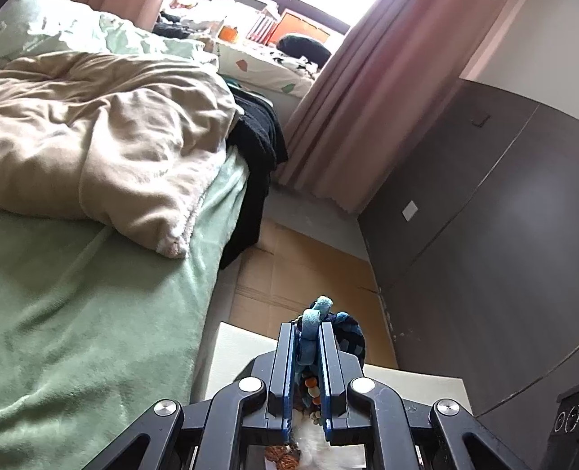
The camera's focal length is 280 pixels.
I want to know how far pixel (192, 430) is from the camera. Answer: 6cm.
I want to know how far pixel (144, 294) is from the camera. Answer: 27cm.
I want to know how far pixel (105, 234) is from the camera. Answer: 28cm.
I want to know how far pixel (429, 308) is from the camera. Answer: 95cm.
